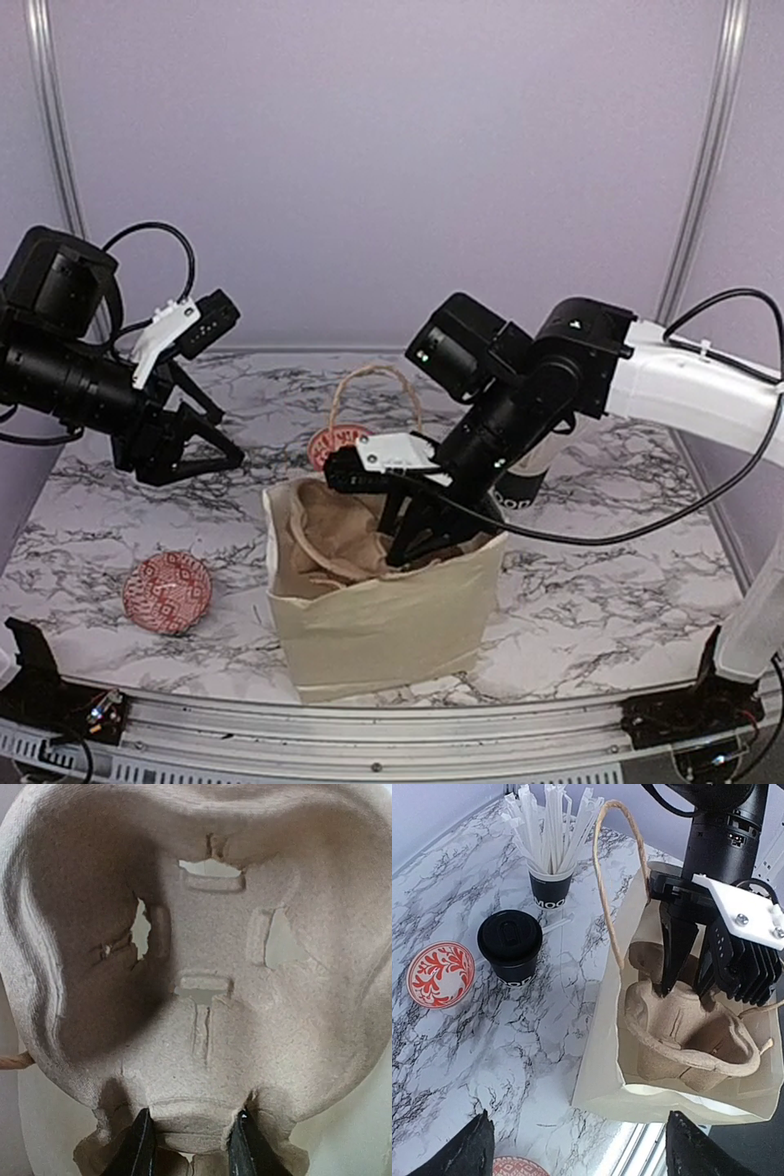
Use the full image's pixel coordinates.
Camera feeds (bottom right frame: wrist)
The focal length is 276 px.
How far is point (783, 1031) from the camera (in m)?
0.476
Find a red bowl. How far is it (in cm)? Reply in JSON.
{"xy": [441, 973], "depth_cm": 42.8}
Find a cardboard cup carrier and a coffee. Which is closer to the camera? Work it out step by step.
Cardboard cup carrier: at (682, 1029), depth ≈ 23.1 cm
Coffee: at (510, 948), depth ≈ 33.8 cm
Comparison: 23.1 < 33.8
Closer to the camera: cardboard cup carrier
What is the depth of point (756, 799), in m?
0.136
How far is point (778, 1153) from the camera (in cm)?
36.3
